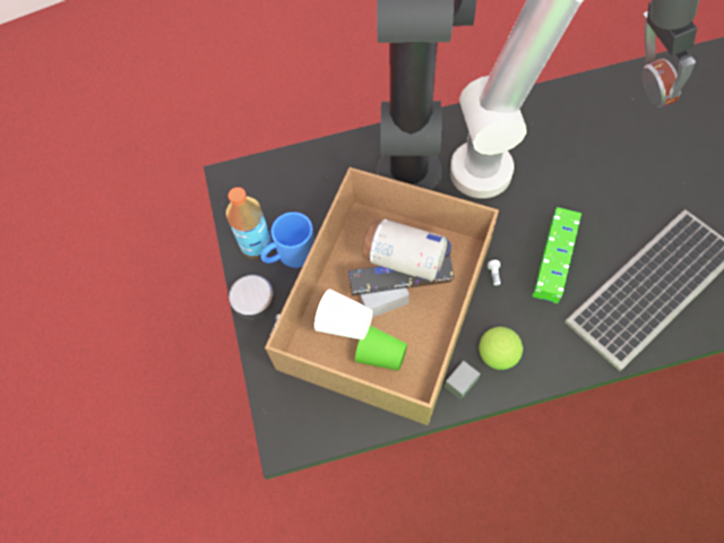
Question: What is the depth value of the cup near x=380, y=350?
A. 2.57 meters
B. 0.53 meters
C. 0.24 meters
D. 1.17 meters
Answer: D. 1.17 meters

Question: Compute the depth of the point at x=301, y=255 in camera coordinates.
A. 1.29 meters
B. 5.02 meters
C. 2.55 meters
D. 0.65 meters
Answer: A. 1.29 meters

Question: The mug near x=291, y=235 or the block near x=462, y=379: which one is farther away from the camera?
A. the mug
B. the block
Answer: A. the mug

